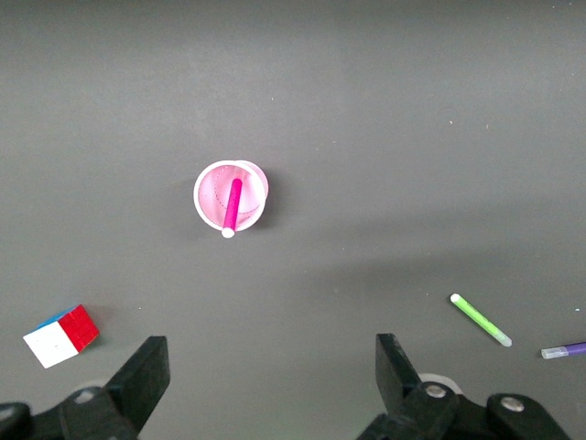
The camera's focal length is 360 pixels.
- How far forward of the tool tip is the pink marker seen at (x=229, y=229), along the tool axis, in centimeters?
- Around 27.3 cm forward.
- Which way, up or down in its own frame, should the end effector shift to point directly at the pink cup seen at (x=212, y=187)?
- In gripper coordinates, pointing straight at the pink cup seen at (x=212, y=187) requires the gripper to move up.
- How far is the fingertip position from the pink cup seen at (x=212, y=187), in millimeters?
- 385 mm, roughly.
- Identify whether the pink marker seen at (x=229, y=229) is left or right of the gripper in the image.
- Looks like left.
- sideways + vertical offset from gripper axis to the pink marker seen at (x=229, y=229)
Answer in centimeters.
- It's 7.1 cm left and 3.2 cm up in the gripper's frame.
